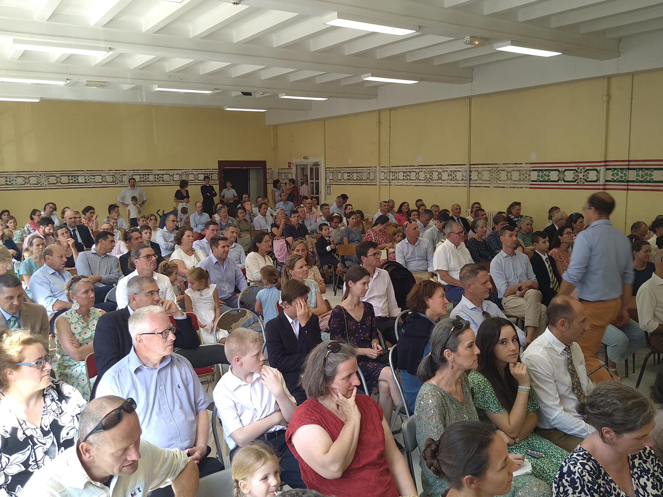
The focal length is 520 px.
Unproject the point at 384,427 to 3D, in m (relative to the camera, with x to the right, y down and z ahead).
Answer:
(0.23, 0.77, 2.23)

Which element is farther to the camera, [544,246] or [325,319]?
[544,246]

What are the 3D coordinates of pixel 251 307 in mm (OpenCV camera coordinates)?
(-788, 584, 5121)

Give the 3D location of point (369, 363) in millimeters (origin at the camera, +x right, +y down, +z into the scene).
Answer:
(262, 791, 3592)

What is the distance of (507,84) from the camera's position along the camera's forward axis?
30.0 ft

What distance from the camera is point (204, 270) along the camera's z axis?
470 centimetres

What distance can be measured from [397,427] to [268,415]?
1.41 metres

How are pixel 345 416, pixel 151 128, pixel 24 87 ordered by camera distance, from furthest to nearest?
1. pixel 151 128
2. pixel 24 87
3. pixel 345 416

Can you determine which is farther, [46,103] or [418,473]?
[46,103]

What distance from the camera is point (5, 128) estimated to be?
12.5m

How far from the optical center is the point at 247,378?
2609 millimetres

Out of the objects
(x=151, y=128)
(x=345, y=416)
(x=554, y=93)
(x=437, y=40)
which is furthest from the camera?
(x=151, y=128)

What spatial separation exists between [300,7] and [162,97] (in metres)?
8.83

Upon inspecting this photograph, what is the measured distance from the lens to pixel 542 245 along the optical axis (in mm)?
5664

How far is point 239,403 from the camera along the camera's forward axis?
256 centimetres

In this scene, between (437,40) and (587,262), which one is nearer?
(587,262)

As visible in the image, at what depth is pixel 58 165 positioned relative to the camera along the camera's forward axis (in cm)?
1324

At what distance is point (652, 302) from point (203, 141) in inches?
516

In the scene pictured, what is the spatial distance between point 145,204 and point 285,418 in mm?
13026

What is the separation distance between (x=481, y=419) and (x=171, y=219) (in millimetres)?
6602

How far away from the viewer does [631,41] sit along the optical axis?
24.3 ft

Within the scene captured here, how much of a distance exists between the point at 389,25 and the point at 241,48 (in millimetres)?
2507

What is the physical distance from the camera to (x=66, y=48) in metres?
6.38
